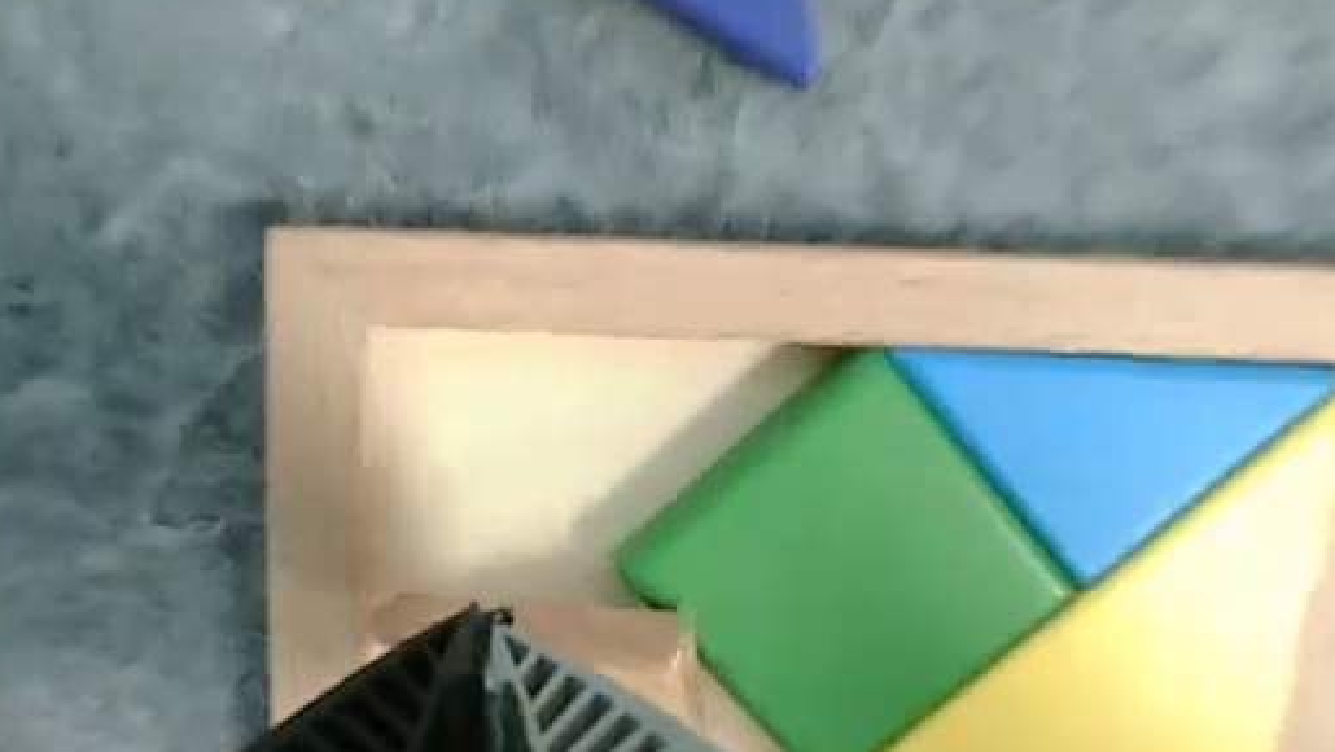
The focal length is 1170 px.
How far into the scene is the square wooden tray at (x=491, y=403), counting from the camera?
approx. 12.7 centimeters
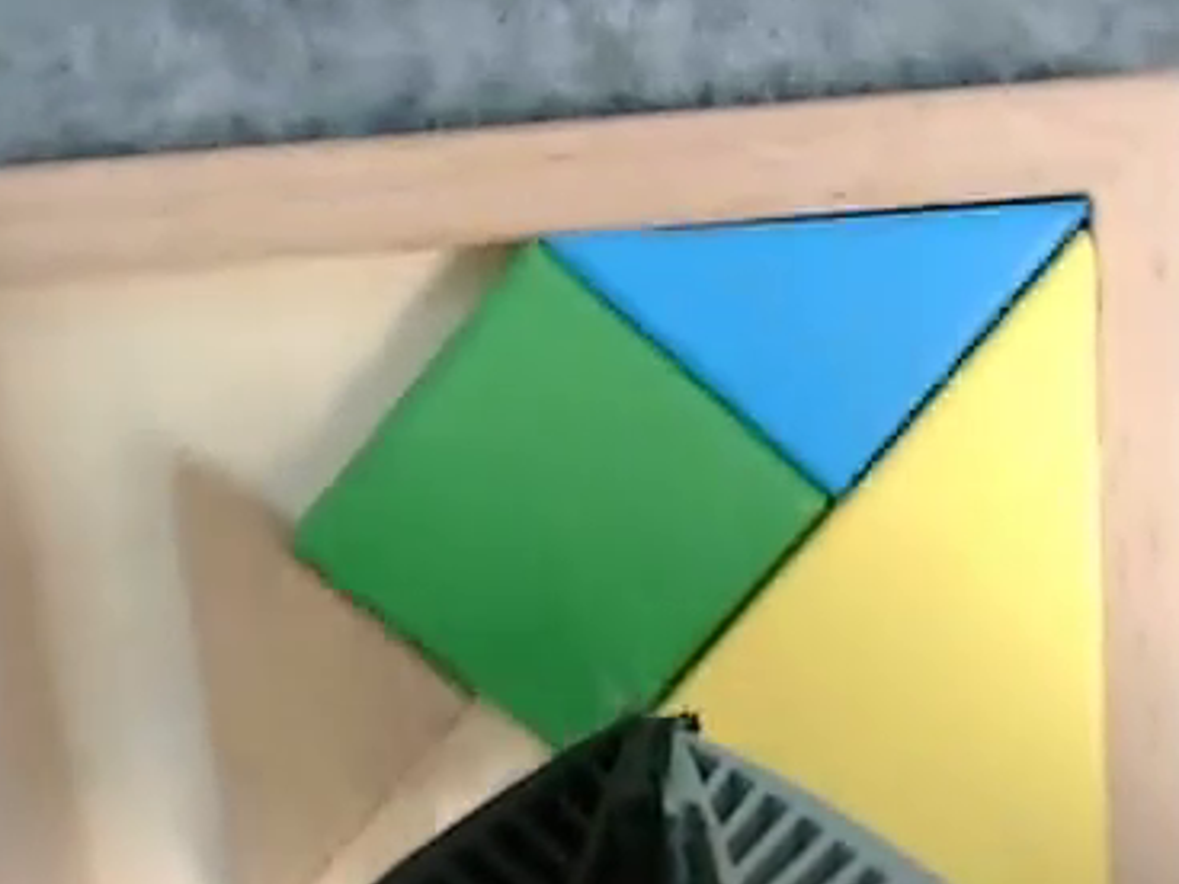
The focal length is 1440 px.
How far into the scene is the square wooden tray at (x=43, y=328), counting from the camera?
approx. 13.2 centimeters
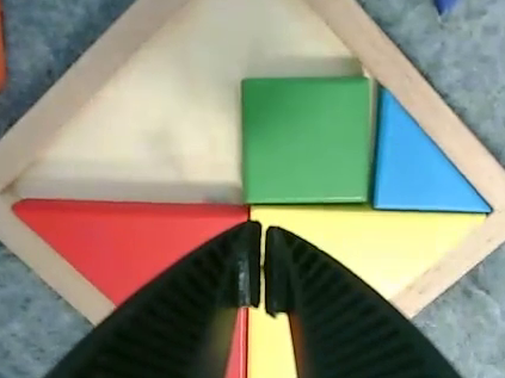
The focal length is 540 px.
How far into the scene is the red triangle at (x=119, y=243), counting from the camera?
approx. 15.6 centimeters
